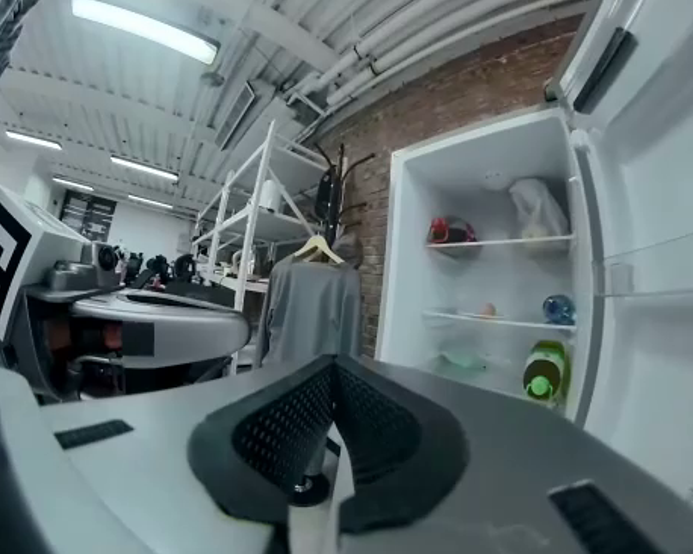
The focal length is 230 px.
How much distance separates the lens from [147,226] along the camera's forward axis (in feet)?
12.341

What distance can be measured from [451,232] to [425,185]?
0.178m

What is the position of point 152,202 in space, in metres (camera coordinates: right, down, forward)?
(-4.066, -1.461, 3.673)

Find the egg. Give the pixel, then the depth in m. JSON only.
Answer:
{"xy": [484, 311], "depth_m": 0.571}

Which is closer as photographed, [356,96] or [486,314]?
[486,314]

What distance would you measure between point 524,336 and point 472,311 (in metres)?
0.204

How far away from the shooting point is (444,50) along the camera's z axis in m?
0.952

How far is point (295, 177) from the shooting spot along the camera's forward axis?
1578 millimetres

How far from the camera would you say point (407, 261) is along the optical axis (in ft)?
2.012

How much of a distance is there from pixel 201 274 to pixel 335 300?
1.665 meters

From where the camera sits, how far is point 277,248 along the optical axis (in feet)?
7.193

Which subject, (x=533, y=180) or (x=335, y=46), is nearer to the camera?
(x=533, y=180)

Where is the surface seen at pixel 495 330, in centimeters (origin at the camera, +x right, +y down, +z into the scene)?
(52.5, 20.0, 73.7)

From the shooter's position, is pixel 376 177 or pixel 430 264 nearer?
pixel 430 264

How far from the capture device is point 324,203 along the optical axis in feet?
3.428

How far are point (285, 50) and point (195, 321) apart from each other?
89.86 inches

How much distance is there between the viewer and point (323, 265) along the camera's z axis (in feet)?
3.052

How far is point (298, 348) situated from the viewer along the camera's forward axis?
2.992 feet
